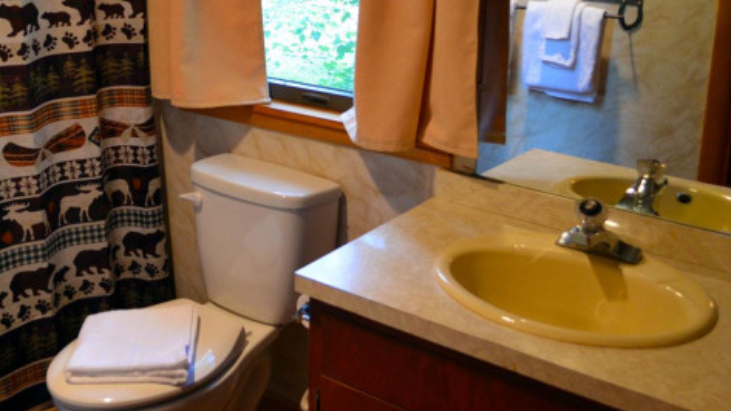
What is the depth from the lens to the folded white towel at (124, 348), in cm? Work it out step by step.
Edges: (74, 342), (196, 345)
Real size parallel to the image plane ≈ 28.3 cm
Apparent size = √((196 − 74)² + (345 − 342)²) = 122 px
Focal length ≈ 830 px
Distance from the camera = focal length × real size ÷ apparent size = 830 × 28.3 ÷ 122 = 192.5 cm
